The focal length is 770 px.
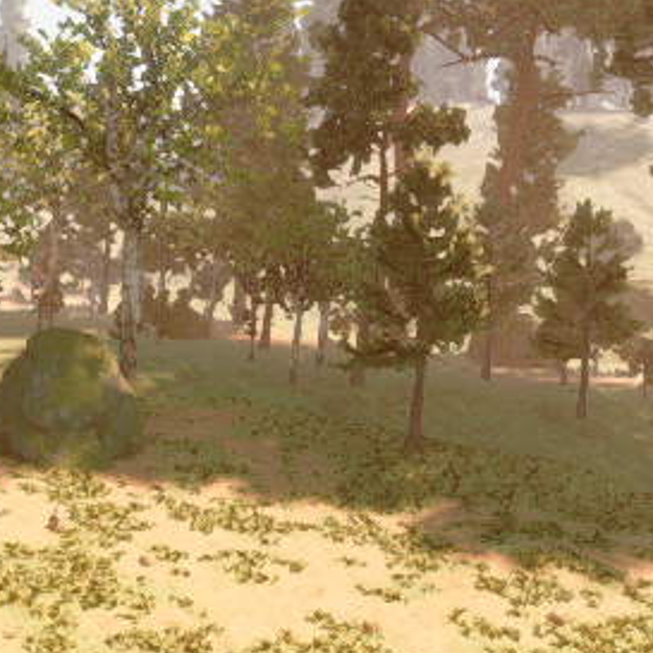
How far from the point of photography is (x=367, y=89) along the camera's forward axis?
4176 centimetres

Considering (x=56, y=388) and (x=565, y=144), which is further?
(x=565, y=144)

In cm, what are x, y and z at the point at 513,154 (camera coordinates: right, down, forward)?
(1404, -1338, 5798)

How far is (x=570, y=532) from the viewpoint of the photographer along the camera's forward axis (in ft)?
105

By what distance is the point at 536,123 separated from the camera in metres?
60.9

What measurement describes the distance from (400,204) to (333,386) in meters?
11.5

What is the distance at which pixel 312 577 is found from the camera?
82.2ft

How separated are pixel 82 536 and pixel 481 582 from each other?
12.5 m

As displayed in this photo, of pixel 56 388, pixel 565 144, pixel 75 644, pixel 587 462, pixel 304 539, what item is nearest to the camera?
pixel 75 644

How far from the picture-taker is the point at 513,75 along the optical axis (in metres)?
61.1

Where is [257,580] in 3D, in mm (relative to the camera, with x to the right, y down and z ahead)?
(-2172, 7306, 24172)

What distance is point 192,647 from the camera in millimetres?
19921

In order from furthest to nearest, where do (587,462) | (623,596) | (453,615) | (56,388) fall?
(587,462), (56,388), (623,596), (453,615)

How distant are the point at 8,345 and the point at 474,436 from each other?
28.5m

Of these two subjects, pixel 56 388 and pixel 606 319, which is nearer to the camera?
pixel 56 388

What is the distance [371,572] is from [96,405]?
48.1 feet

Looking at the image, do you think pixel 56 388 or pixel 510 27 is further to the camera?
pixel 510 27

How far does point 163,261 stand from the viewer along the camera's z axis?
61.3 m

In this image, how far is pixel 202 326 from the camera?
56.3m

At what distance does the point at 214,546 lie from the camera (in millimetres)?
26212

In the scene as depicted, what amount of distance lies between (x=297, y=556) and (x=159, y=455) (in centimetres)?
1012

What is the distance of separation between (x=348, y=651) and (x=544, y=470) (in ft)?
61.6

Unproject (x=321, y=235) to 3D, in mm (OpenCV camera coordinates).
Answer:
(-364, -5286, 42550)
